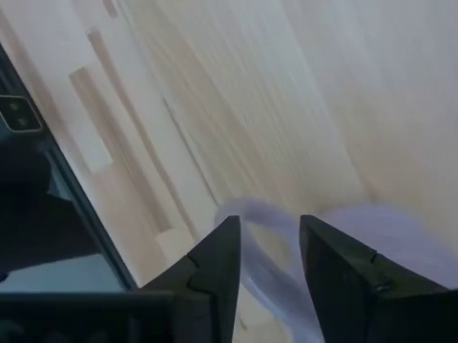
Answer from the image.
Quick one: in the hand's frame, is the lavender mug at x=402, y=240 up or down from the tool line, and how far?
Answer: Go 52 millimetres down.
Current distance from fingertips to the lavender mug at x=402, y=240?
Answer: Close to 126 millimetres.
